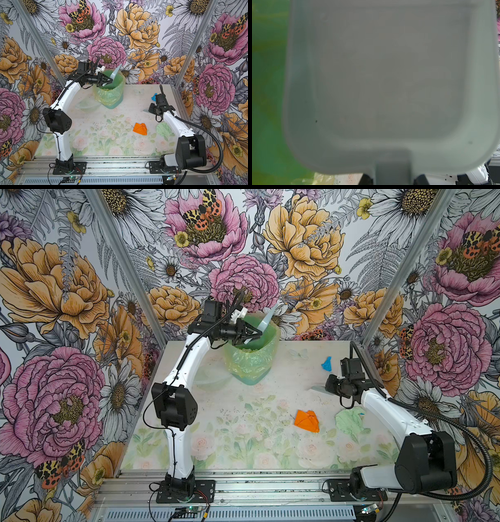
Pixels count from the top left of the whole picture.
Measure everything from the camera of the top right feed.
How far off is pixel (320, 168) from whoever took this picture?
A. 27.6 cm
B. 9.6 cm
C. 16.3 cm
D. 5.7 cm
B
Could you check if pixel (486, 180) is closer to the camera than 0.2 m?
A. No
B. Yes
A
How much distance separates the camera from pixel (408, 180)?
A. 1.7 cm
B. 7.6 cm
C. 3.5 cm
B
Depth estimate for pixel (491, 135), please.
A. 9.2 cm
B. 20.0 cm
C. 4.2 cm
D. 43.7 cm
A
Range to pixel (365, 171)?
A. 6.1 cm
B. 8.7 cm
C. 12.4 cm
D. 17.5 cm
B
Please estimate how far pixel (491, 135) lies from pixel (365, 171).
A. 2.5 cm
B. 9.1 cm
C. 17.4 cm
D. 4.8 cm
B
